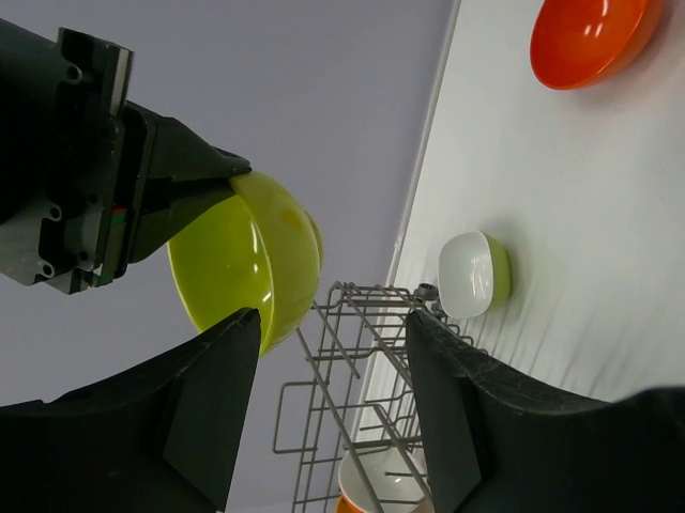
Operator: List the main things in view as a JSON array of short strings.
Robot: ["yellow-green bowl", "black robot gripper", "orange bowl", "small bowl with white inside and green outside", "metal wire rack", "white bowl in the rack", "white table surface"]
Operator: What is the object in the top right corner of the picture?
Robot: It is a shiny orange-red bowl.
Operator: What advance is still needed to bring the fingertips level with the white bowl at [471, 273], in cm?
Robot: 24.2
Operator: How deep is the point at [594, 37] relative to the fingertips, in the gripper's pointing direction, in cm?
Robot: 30.9
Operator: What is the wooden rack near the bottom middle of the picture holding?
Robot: The rack is made of metal wire rather than wood, and it holds a white bowl along with something orange.
Operator: In this wrist-cam shot, is the white bowl at [471, 273] right of the fingers?
Robot: Yes.
